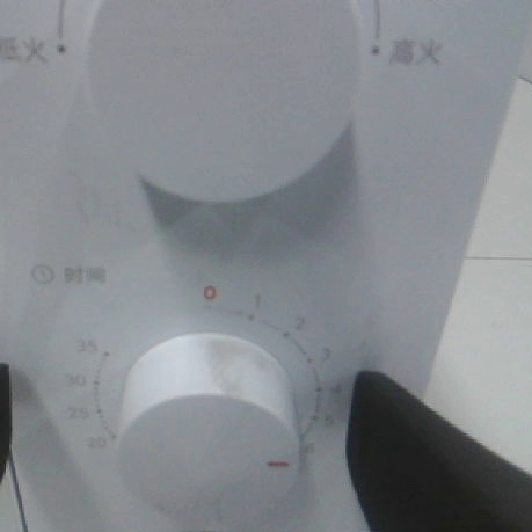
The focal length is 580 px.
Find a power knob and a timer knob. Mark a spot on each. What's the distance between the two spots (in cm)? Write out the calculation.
Power knob: at (221, 93), depth ≈ 7.8 cm
Timer knob: at (202, 417), depth ≈ 10.8 cm
Gap in the image plane ≈ 5.2 cm
Depth gap = 10.8 − 7.8 = 3.0 cm
Distance = √(gap in the image plane² + depth gap²) = √(5.2² + 3.0²) = 6.0 cm
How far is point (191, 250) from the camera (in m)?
0.11
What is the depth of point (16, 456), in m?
0.14
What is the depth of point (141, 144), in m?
0.08
